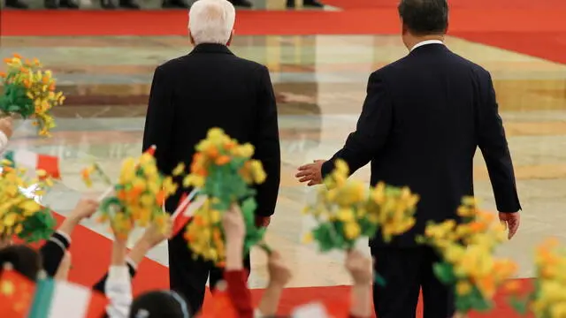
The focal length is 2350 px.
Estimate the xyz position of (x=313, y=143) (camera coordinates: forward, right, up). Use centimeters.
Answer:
(2114, 28, 14)

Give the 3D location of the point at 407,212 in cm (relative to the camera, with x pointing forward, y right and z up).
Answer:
(561, 30, -13)

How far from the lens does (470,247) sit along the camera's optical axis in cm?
502

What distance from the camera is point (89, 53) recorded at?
31.0 meters

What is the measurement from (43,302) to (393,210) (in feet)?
4.26

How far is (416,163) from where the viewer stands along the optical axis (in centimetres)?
941

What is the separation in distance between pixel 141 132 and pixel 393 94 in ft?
41.3

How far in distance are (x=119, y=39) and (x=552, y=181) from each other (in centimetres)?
1550

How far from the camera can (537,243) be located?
15398 millimetres

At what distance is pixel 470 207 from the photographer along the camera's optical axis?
877 centimetres

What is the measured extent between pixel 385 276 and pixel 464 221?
0.39 meters

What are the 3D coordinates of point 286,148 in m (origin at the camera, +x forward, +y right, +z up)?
(20.70, 0.04, 0.09)

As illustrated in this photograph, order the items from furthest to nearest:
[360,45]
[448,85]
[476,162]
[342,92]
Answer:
[360,45] > [342,92] > [476,162] > [448,85]

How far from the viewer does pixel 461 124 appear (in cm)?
944

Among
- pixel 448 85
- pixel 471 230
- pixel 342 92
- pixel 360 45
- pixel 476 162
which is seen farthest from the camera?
pixel 360 45

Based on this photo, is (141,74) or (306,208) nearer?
(306,208)

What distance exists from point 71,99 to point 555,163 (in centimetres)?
651

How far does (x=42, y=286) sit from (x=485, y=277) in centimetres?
188

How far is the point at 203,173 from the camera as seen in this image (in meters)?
5.76

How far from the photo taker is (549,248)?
5.01 metres

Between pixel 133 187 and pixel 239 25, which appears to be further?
pixel 239 25

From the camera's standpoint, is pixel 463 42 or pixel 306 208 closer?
pixel 306 208

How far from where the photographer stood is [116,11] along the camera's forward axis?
3972 cm
